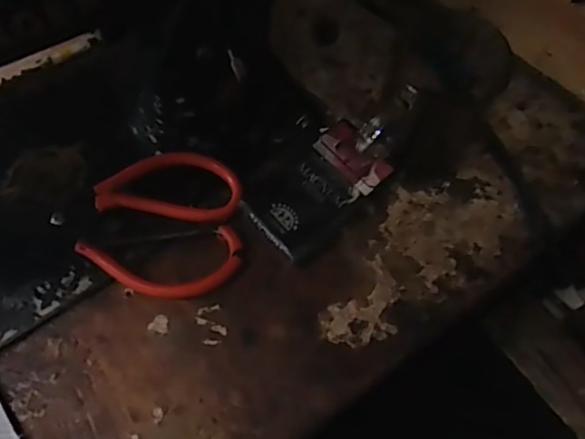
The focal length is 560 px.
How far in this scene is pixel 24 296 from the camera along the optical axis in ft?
1.164

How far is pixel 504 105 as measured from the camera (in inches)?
16.35

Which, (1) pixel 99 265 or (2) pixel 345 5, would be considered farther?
(2) pixel 345 5

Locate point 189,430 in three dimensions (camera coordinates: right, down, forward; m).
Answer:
(-0.059, 0.121, 0.323)

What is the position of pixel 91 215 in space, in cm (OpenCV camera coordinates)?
(-13.3, -0.3, 36.9)

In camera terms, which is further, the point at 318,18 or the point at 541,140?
the point at 318,18

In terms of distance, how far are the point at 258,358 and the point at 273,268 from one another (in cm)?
5.9

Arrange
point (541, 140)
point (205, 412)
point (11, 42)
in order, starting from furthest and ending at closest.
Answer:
point (541, 140)
point (205, 412)
point (11, 42)

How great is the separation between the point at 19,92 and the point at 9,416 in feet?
0.762

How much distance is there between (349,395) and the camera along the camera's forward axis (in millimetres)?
332

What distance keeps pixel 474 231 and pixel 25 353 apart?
295 millimetres

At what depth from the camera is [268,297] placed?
13.99 inches

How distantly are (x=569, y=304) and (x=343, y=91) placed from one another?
25.1 centimetres

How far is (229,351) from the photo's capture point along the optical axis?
34.2cm

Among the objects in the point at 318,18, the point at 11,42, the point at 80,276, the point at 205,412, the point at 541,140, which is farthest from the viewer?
the point at 318,18

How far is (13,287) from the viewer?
0.357 m

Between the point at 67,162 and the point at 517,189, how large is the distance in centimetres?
31.4

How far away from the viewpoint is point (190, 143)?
389mm

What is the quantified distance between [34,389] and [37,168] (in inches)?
5.92

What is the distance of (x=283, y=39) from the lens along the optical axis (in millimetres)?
433

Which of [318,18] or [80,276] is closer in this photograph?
[80,276]

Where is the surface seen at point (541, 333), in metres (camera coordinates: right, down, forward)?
(0.195, 0.089, 0.438)

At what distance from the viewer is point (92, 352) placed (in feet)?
1.121
